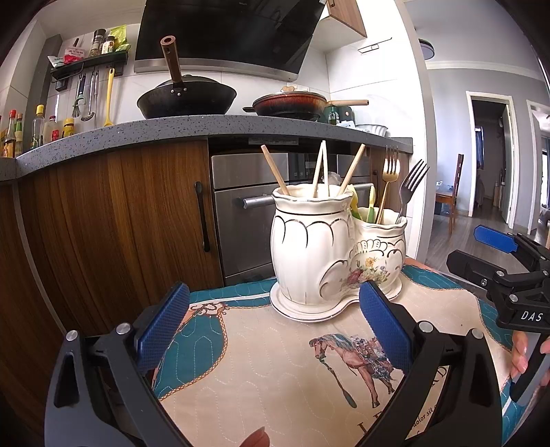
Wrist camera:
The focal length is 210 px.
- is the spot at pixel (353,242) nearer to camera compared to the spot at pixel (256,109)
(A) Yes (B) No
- A
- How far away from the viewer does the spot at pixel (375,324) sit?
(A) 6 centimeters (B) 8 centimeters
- B
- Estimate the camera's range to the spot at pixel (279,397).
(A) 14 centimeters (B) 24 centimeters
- A
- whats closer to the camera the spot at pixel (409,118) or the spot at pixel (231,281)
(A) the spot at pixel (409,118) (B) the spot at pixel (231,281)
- B
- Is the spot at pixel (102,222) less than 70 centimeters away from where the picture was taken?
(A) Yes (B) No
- A
